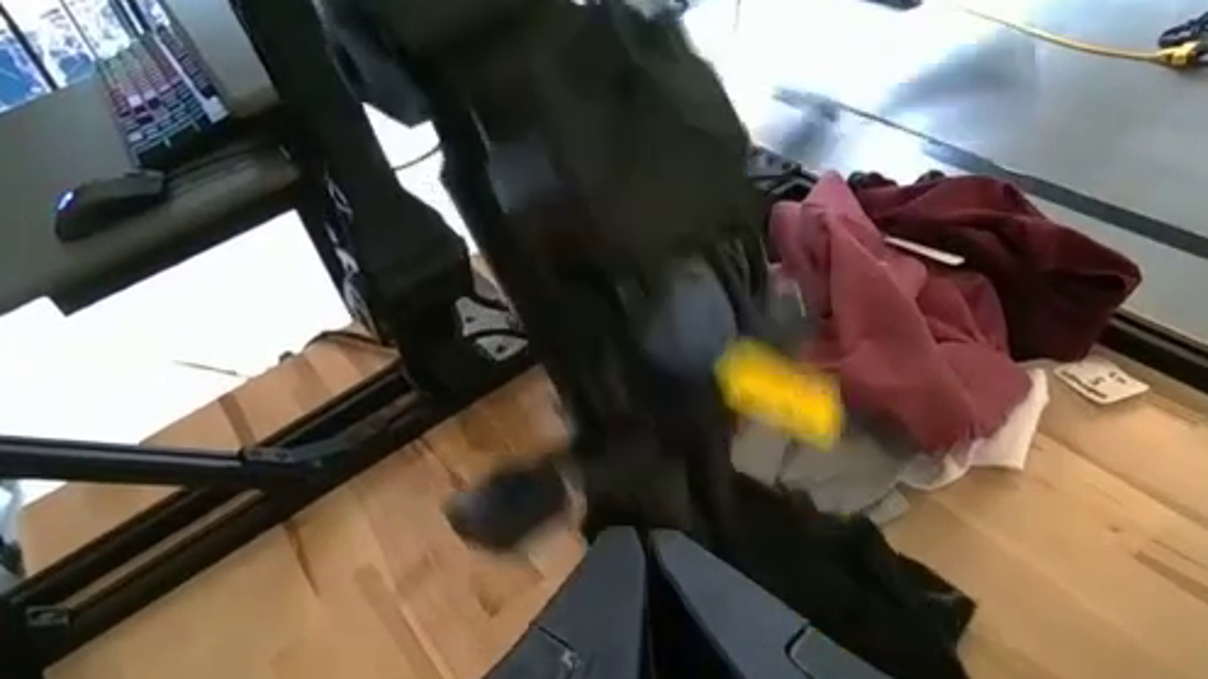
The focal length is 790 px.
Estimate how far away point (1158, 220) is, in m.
1.848
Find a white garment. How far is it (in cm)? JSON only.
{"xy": [934, 470], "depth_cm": 49.2}
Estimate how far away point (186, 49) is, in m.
1.042
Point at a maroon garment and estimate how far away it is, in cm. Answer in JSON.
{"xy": [1063, 278], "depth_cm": 49.9}
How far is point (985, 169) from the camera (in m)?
2.121
